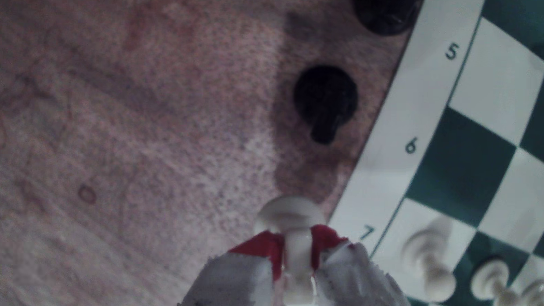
- Along the viewing direction, how far away is the board near column 386, row 156? Answer in cm. Answer in JSON.
- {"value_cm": 14.3}
- The spot at pixel column 182, row 169 from the board near column 386, row 156, distance? Answer in cm. Answer in JSON.
- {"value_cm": 7.2}
- Depth to the spot at pixel column 30, row 261, please. Answer in cm. Answer in JSON.
- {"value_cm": 16.7}
- How far off is the spot at pixel column 55, row 0 from whoever took this picture? Answer in cm. Answer in JSON.
- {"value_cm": 13.5}
- From where this photo was taken, how far away is the spot at pixel column 182, row 169? Answer in cm. Answer in JSON.
- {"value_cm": 15.0}
- Is the spot at pixel column 519, row 81 out past 7cm from the camera? Answer in JSON.
- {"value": true}
- Estimate the camera's range to the spot at pixel column 108, row 59. Answer in cm. Answer in JSON.
- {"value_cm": 14.1}
- Any idea how far the spot at pixel column 380, row 191 is from the spot at pixel column 151, row 67? Answer in cm. Answer in JSON.
- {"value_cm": 9.2}
